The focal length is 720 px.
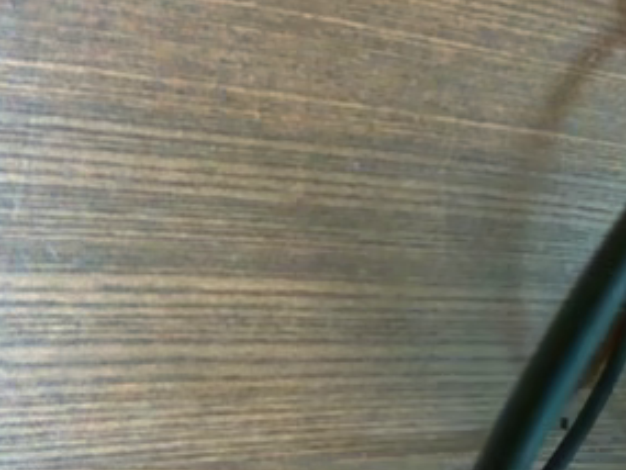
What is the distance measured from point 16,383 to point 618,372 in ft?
0.403

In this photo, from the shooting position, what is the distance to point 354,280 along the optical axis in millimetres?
142

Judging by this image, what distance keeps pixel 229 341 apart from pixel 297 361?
0.014m

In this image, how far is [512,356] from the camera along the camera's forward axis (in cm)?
15.0

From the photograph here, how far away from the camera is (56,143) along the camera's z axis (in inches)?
5.09

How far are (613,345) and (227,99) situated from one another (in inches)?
3.93

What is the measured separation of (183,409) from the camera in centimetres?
13.7

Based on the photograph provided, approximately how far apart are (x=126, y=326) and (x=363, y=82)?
0.063 m

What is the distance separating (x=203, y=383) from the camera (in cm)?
13.7

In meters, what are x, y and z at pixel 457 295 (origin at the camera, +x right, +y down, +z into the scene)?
(0.030, 0.013, 0.146)

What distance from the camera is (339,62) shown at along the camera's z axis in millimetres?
138

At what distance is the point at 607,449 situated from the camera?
0.157 meters

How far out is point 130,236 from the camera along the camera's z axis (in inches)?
5.22

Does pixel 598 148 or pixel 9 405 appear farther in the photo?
pixel 598 148

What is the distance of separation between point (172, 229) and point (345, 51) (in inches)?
1.81

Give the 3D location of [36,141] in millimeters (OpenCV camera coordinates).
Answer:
(-45, -15, 129)

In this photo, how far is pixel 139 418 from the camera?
13.5cm

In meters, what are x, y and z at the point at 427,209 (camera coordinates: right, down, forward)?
(0.023, -0.005, 0.144)
